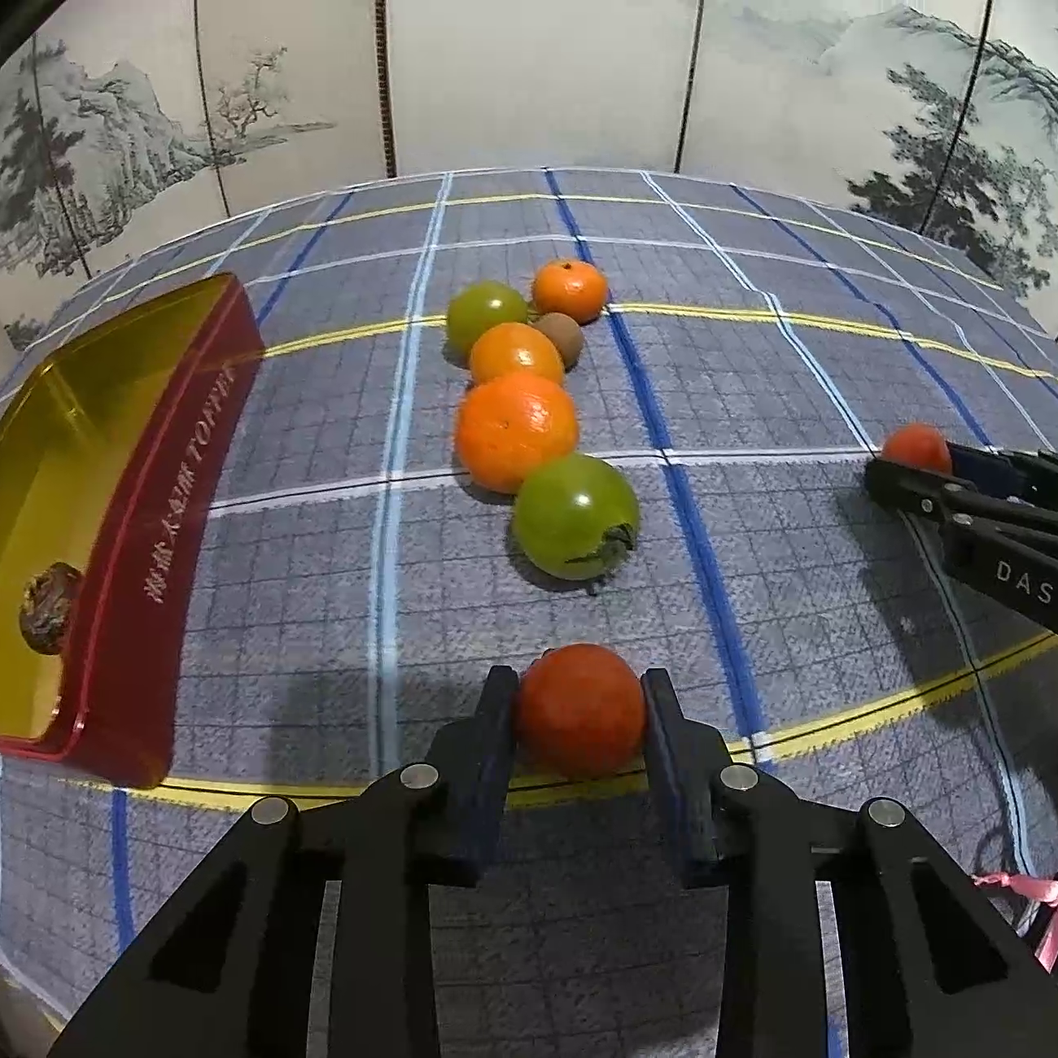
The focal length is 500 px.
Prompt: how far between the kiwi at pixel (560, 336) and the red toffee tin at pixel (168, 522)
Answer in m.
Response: 0.169

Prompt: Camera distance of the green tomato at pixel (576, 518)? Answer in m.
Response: 0.132

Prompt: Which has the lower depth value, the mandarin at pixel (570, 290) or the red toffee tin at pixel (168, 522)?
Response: red toffee tin

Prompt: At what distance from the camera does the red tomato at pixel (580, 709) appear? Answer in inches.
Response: 3.9

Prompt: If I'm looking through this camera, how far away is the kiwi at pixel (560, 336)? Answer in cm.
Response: 19.5

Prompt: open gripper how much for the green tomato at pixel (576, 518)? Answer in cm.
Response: 3.6

